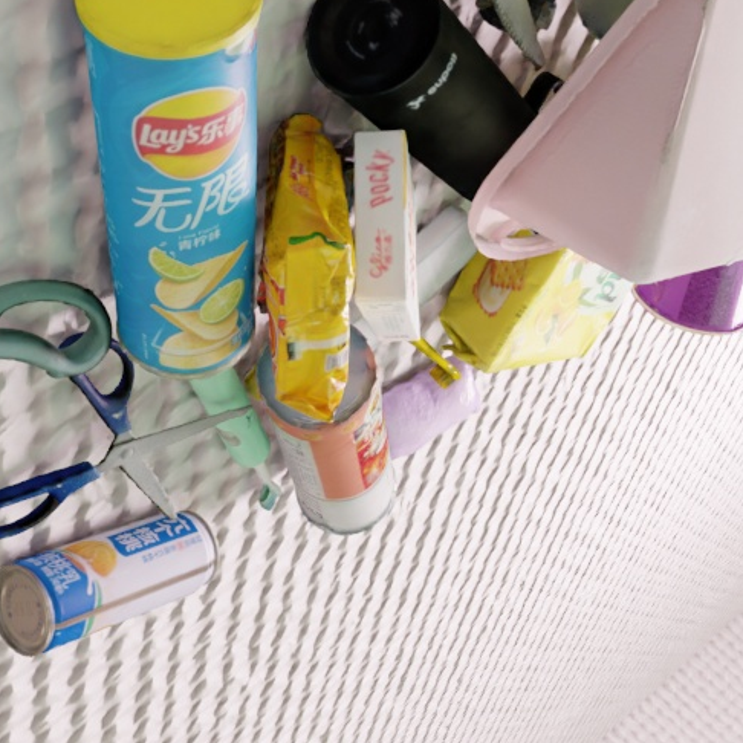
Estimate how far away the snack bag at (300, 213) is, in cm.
76.6
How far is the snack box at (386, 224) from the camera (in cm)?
74.2
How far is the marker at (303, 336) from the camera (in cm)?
83.8
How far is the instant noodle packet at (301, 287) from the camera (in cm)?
68.2
